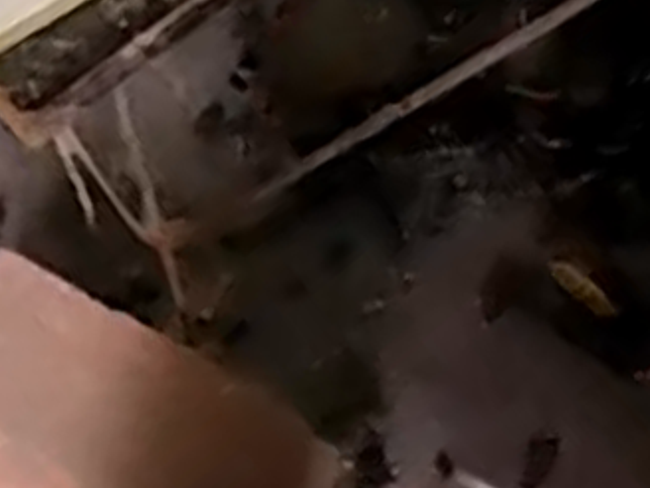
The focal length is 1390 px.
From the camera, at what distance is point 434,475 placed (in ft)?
2.722

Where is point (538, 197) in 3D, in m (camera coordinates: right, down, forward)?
(0.139, -0.030, 0.906)

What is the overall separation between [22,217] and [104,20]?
453mm

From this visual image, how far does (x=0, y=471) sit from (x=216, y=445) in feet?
0.543

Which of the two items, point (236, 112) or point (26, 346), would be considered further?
point (236, 112)

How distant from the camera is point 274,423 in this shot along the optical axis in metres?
0.758

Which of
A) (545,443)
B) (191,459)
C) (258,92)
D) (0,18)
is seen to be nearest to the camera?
(0,18)

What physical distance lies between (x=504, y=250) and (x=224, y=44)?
24.5 centimetres

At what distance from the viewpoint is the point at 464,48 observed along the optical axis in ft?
3.196

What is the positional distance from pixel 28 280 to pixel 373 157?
25.4 centimetres

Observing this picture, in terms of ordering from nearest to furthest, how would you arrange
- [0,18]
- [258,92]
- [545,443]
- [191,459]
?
[0,18] < [191,459] < [545,443] < [258,92]

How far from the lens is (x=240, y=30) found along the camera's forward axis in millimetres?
976

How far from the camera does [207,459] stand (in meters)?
0.746

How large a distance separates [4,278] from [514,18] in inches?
15.81

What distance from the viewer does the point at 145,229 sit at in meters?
0.737

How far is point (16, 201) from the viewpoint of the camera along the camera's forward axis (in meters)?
0.923

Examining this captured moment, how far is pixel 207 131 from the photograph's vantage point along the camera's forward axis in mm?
967

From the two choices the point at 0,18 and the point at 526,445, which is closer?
the point at 0,18

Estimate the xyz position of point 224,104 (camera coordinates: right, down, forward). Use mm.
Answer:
(-69, -96, 968)

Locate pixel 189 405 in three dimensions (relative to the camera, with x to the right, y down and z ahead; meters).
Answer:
(-0.074, 0.088, 0.754)

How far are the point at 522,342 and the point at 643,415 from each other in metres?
0.093

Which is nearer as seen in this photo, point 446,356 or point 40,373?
point 40,373

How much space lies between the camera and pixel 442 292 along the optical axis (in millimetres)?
928
